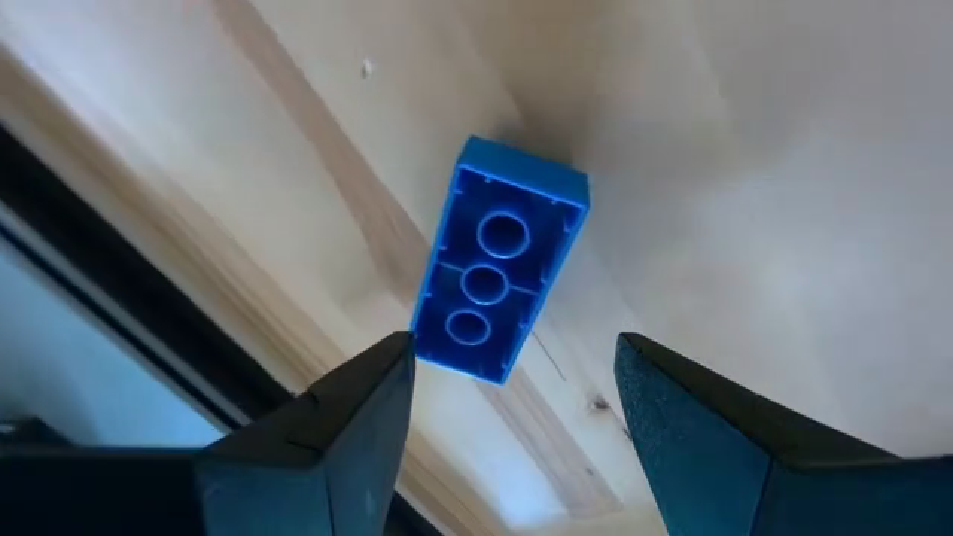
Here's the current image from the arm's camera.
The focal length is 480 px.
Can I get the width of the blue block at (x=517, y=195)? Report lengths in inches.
around 1.2 in
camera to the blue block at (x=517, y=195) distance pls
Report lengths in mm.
around 115 mm
